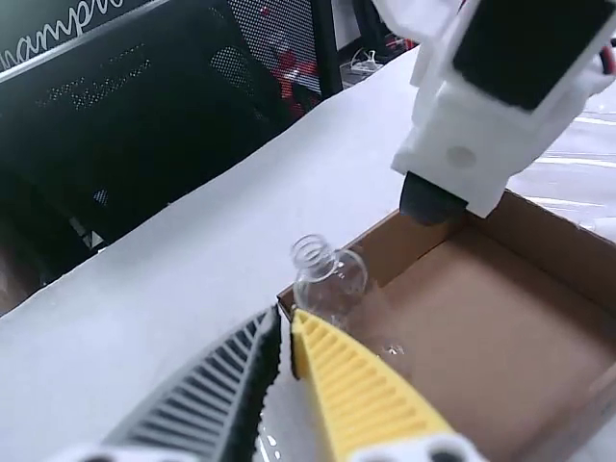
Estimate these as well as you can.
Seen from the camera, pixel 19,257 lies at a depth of 145.6 cm.
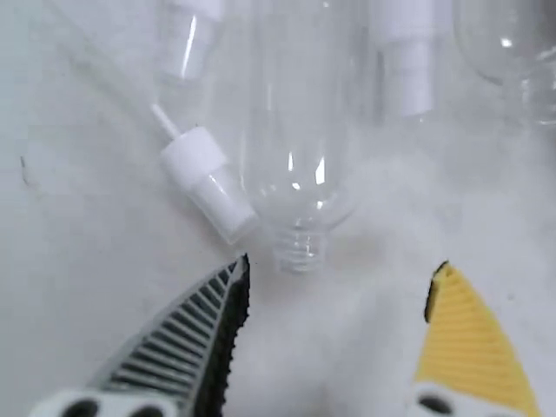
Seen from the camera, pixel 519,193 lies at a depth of 13.8 cm.
